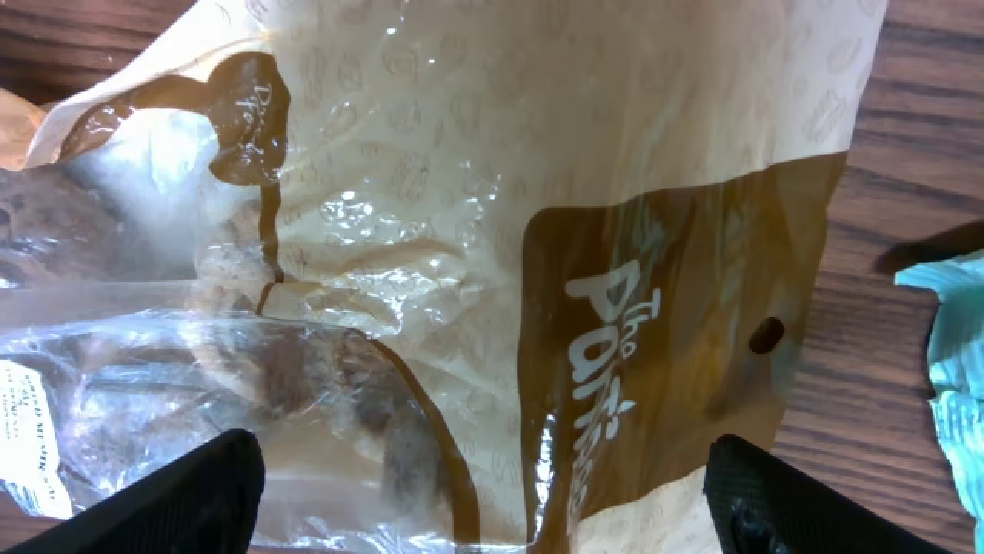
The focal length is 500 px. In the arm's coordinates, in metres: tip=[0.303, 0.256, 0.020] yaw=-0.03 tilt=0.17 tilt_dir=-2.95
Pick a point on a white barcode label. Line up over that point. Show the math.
White barcode label: pixel (28, 447)
Where the gripper would land: (486, 457)
Error right in the picture ≈ -0.094 m
Error up in the picture ≈ -0.004 m
Picture right, in the arm's axes = (cos(yaw), sin(yaw)) = (cos(-0.03), sin(-0.03)) = (1.000, -0.030)
Picture up, in the arm's axes = (-sin(yaw), cos(yaw)) = (0.030, 1.000)
Move = error right × picture right + error up × picture up = -0.094 × (1.000, -0.030) + (-0.004) × (0.030, 1.000) = (-0.094, -0.001) m
Target = tip + move = (0.303, 0.256) + (-0.094, -0.001) = (0.209, 0.255) m
Length of the move = √((-0.094)² + (-0.001)²) = 0.094 m
Lined up before moving (within 0.02 m)? 0.094 ≥ 0.02, so no
